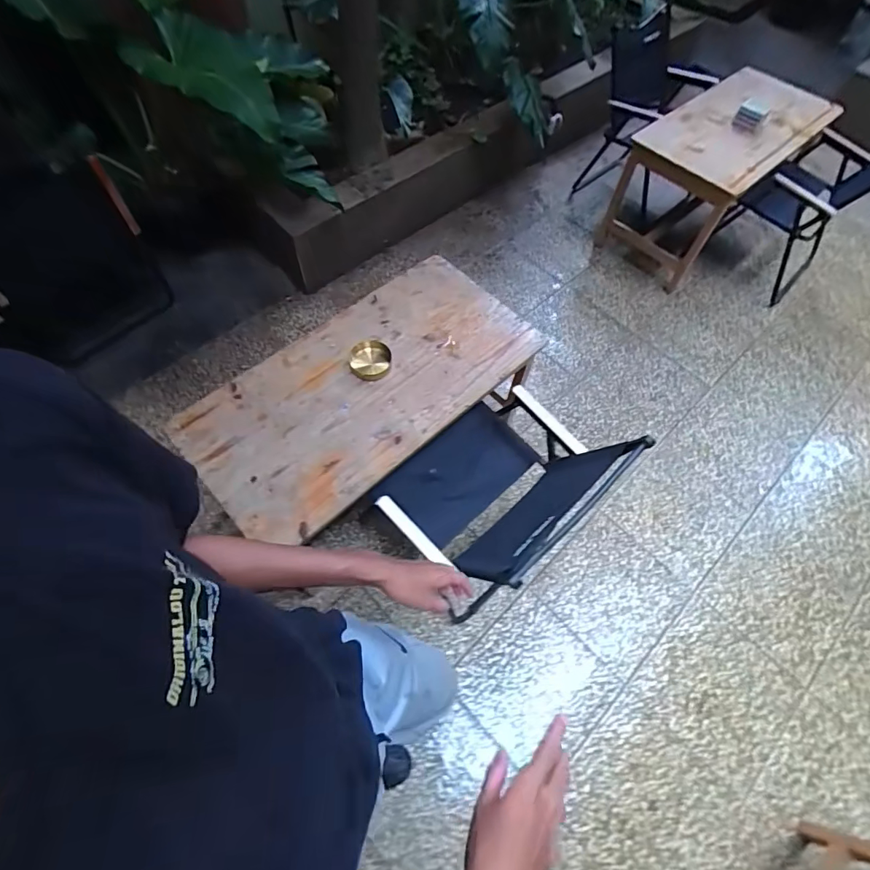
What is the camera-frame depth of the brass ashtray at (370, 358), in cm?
133.1
